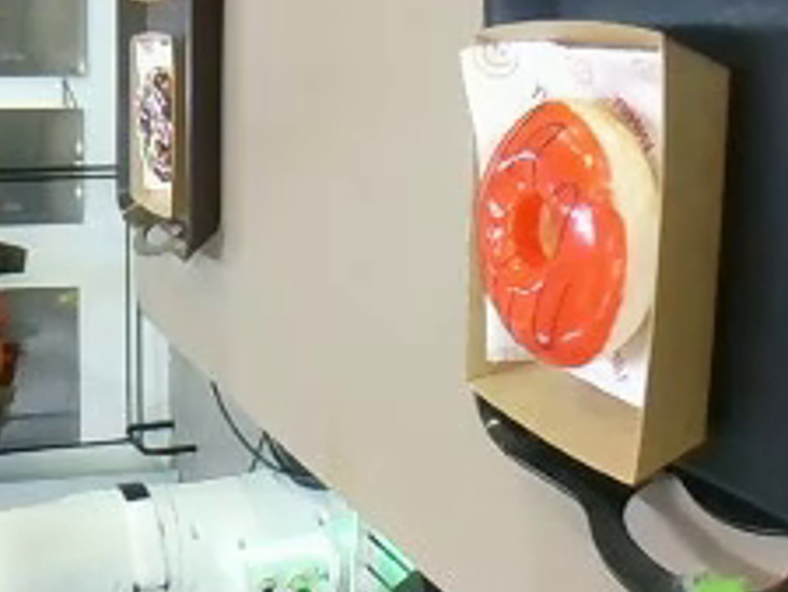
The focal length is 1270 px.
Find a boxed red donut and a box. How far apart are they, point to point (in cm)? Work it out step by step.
Boxed red donut: pixel (597, 124), depth ≈ 41.6 cm
Box: pixel (628, 443), depth ≈ 41.1 cm
Offset across the image ≈ 10.7 cm
Depth offset = 41.6 - 41.1 = 0.5 cm
Straight-line distance = √(offset across the image² + depth offset²) = √(10.7² + 0.5²) = 10.7 cm
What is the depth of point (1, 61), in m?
4.296
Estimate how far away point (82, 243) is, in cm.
443.7
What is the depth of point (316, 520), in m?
1.152
